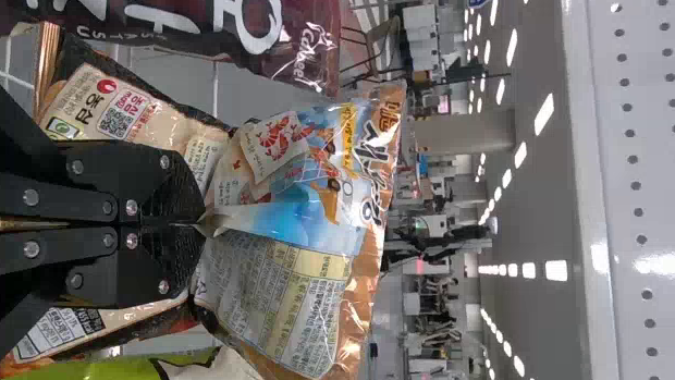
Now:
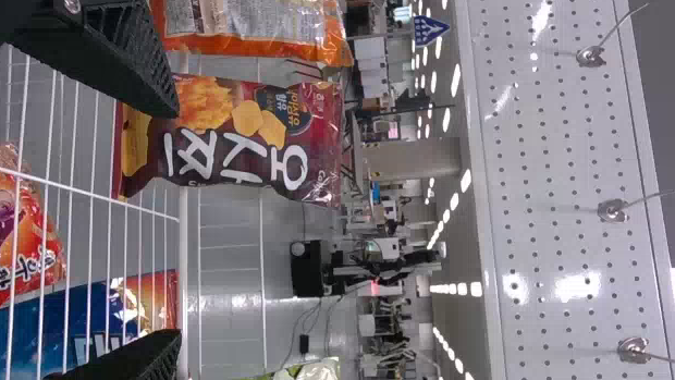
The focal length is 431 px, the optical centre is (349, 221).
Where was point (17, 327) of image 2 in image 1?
out of view
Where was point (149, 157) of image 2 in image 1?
out of view
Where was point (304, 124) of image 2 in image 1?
out of view
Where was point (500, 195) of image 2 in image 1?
[613, 53]
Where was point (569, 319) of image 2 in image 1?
out of view
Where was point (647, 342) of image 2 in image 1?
out of view
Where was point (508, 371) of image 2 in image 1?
[625, 364]
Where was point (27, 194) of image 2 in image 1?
out of view
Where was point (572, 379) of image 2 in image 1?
out of view
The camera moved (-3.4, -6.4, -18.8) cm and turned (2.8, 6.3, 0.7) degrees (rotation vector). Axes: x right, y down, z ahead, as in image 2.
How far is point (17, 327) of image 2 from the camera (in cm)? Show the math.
In image 1: out of view, so can't triangulate
Estimated depth ≈ 41.3 cm
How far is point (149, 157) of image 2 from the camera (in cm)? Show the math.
In image 1: out of view, so can't triangulate
Estimated depth ≈ 40.3 cm
